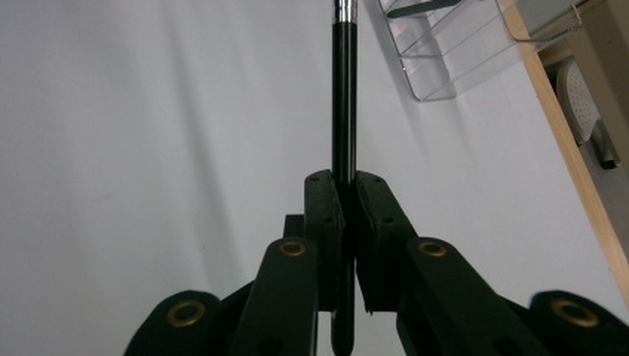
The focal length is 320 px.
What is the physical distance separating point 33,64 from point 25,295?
0.352 ft

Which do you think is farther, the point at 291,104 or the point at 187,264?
the point at 291,104

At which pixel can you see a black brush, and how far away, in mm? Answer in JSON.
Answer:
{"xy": [343, 89], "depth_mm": 83}

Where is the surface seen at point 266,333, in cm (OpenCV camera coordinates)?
(-0.7, 2.3, 4.8)

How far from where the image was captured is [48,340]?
132 millimetres

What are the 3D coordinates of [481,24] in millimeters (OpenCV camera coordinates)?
(110, -101, 210)

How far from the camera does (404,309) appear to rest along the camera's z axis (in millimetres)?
71

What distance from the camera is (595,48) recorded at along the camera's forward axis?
1108 mm

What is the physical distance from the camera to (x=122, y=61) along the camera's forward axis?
0.17 meters

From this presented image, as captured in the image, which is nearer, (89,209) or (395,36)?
(89,209)

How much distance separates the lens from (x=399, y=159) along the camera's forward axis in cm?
24.7

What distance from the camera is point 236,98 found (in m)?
0.20

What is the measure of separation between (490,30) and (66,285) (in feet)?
0.89

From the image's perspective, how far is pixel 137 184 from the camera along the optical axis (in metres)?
0.16

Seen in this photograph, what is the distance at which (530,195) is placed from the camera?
0.31 m

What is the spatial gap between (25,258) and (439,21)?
0.28 m

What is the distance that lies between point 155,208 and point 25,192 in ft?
0.17

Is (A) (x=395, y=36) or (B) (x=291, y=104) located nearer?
(B) (x=291, y=104)
